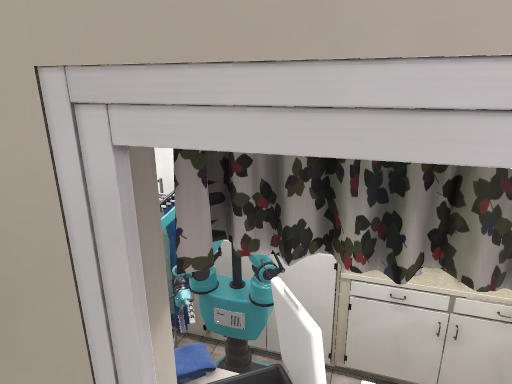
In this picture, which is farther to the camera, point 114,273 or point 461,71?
point 114,273

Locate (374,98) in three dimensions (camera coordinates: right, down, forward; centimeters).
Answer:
(7.5, -5.9, 22.7)

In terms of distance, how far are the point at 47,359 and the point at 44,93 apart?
12.15 inches

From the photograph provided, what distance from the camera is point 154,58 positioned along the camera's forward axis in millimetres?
265

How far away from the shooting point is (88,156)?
0.319 meters

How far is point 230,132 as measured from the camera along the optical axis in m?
0.269

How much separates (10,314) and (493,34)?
1.718 feet

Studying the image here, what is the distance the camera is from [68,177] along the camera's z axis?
329 mm

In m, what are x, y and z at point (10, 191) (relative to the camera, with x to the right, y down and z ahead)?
(-0.244, -0.001, 0.357)

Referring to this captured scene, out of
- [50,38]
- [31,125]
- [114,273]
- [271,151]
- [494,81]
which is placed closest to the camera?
[494,81]

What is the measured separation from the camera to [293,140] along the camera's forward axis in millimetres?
255

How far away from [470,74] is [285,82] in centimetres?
11.0

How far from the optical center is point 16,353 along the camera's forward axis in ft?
1.437

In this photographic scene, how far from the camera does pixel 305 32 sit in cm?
22.7

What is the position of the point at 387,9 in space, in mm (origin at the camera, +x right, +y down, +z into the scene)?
(77, -106, 209)

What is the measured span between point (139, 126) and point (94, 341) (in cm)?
24.7

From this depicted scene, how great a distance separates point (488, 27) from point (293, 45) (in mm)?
109

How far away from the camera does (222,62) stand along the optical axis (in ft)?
0.828

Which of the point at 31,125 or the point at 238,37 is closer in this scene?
the point at 238,37

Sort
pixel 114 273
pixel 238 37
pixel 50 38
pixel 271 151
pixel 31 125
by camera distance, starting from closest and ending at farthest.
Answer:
pixel 238 37
pixel 271 151
pixel 50 38
pixel 31 125
pixel 114 273

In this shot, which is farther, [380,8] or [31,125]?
[31,125]

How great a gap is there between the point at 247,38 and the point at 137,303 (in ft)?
0.893

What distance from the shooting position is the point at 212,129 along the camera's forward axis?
0.894 ft
